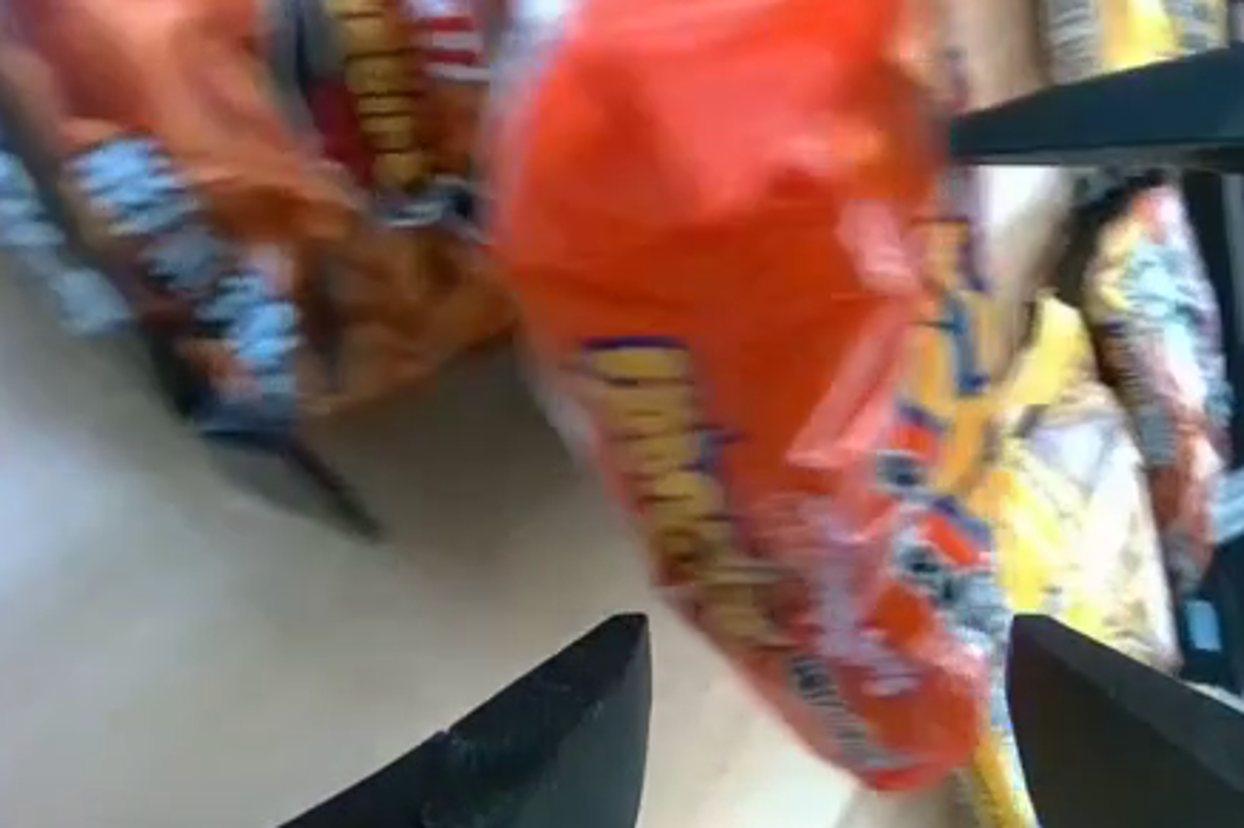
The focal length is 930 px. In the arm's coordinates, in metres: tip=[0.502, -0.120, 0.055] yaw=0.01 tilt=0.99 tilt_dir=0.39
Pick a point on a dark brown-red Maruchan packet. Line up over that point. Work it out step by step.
Dark brown-red Maruchan packet: at (192, 129)
Spot straight below the gripper: (782, 645)
Gap right in the image ≈ -0.054 m
Gap up in the image ≈ 0.055 m
Image right, in the arm's axes = (cos(yaw), sin(yaw)) = (cos(0.01), sin(0.01)) = (1.000, 0.010)
Image up, in the arm's axes = (-sin(yaw), cos(yaw)) = (-0.010, 1.000)
Move = gap right × image right + gap up × image up = -0.054 × (1.000, 0.010) + 0.055 × (-0.010, 1.000) = (-0.055, 0.054) m
Target = tip + move = (0.502, -0.120) + (-0.055, 0.054) = (0.447, -0.066) m
Length of the move = √((-0.055)² + 0.054²) = 0.077 m
Lined up before moving (within 0.02 m)? 0.077 ≥ 0.02, so no
